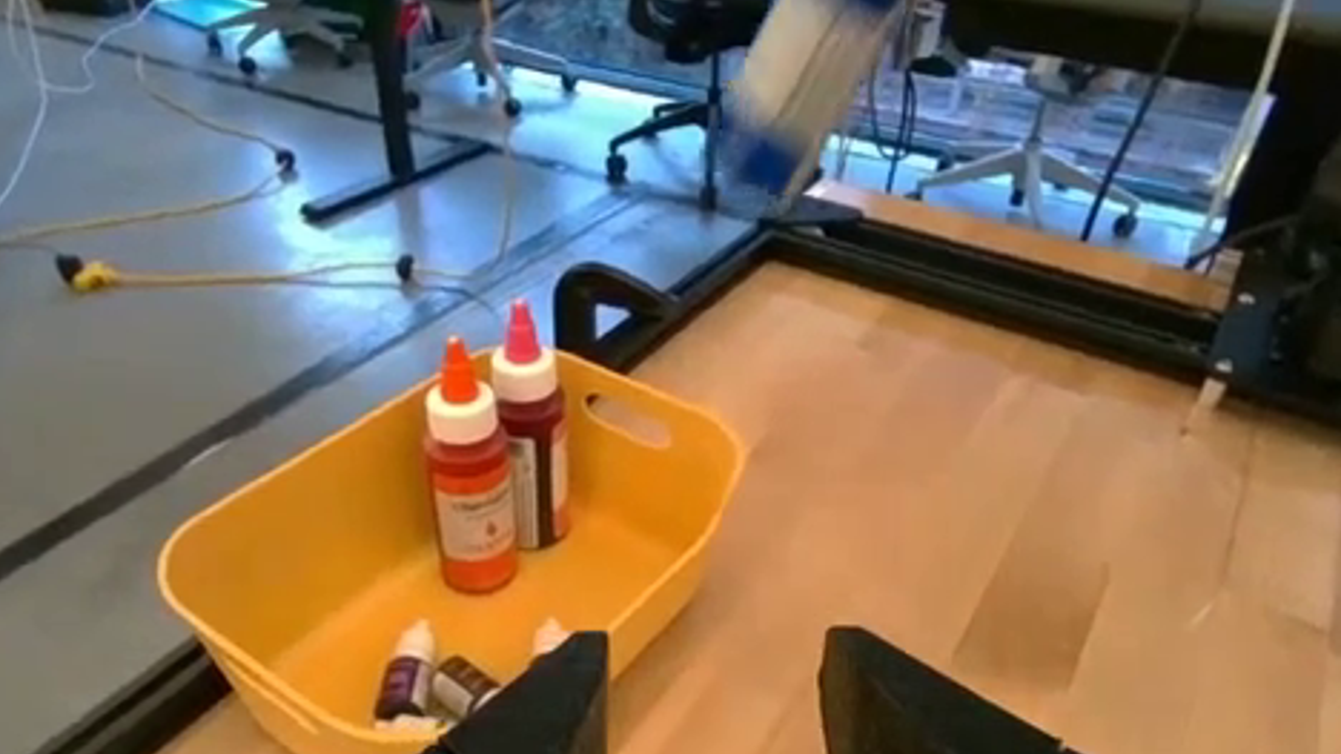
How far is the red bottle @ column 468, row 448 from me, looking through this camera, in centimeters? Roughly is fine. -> 37 cm
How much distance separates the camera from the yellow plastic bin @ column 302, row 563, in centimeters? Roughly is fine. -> 38 cm
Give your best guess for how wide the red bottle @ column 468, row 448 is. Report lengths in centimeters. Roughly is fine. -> 3 cm
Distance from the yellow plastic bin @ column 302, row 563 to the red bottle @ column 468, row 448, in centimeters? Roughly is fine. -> 8 cm
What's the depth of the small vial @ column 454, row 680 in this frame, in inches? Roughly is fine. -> 14 in
